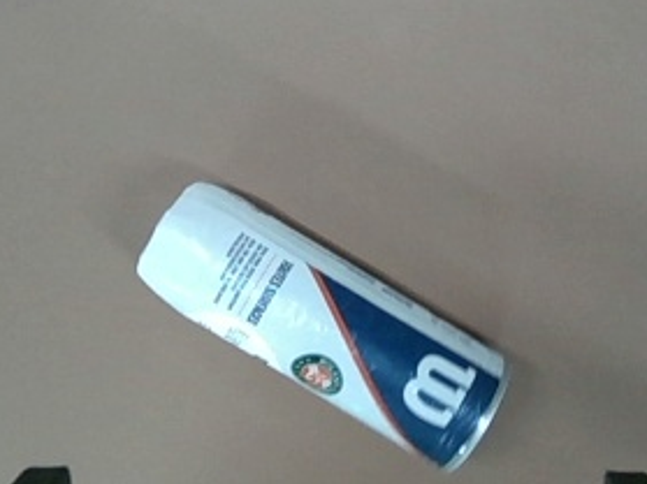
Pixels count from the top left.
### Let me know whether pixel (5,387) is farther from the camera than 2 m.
No.

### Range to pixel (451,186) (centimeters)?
52.3 cm.

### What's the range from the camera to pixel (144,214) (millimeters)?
561 mm.

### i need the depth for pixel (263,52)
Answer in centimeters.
52.0 cm.

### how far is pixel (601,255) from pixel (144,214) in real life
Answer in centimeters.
27.6 cm.

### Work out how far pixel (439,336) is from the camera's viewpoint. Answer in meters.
0.505 m.

